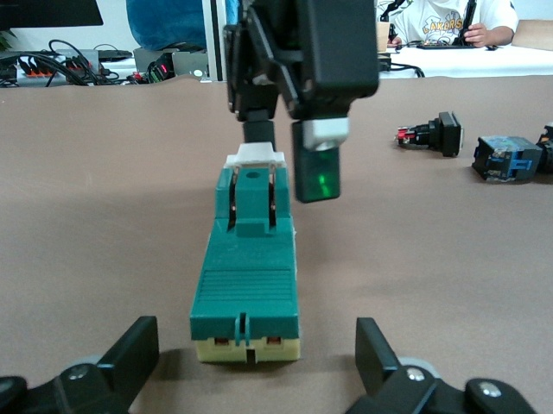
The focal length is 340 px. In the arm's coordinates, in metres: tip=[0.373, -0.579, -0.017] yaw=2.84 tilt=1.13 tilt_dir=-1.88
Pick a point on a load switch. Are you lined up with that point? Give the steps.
Load switch: at (247, 274)
Where the gripper would land if lowered vertically: (258, 337)
Offset right in the image ≈ -0.003 m
Offset up in the image ≈ 0.004 m
Image right, in the arm's axes = (cos(yaw), sin(yaw)) = (cos(2.84), sin(2.84)) = (-0.955, 0.297)
Image up, in the arm's axes = (-sin(yaw), cos(yaw)) = (-0.297, -0.955)
Move = offset right × image right + offset up × image up = -0.003 × (-0.955, 0.297) + 0.004 × (-0.297, -0.955) = (0.002, -0.005) m
New position = tip + move = (0.373, -0.579) + (0.002, -0.005) = (0.375, -0.584) m
Distance to move = √(0.002² + (-0.005)²) = 0.005 m
Lined up (within 0.02 m)? 0.005 < 0.02, so yes
